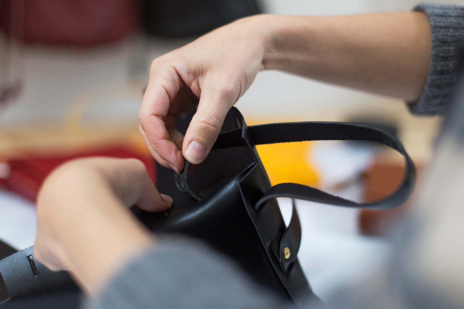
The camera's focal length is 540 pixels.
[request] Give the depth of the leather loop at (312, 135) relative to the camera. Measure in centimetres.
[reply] 48.8 centimeters
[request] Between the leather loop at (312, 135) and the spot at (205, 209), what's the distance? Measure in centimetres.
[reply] 11.8 centimeters
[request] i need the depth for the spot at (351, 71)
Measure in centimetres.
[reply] 65.8 centimeters
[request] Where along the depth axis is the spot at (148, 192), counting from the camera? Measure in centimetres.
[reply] 47.0 centimeters
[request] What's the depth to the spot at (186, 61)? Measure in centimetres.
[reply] 56.5 centimeters
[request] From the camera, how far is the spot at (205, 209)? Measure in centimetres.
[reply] 46.6 centimeters
